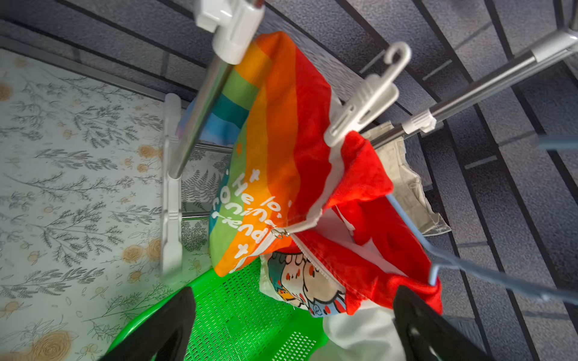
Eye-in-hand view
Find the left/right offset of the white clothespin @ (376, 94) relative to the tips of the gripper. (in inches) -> 2.1in right, roughly.
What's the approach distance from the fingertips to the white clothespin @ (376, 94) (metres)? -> About 0.076m.
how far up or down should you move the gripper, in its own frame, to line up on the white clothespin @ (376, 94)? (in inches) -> It's 2.9in up in the gripper's frame.
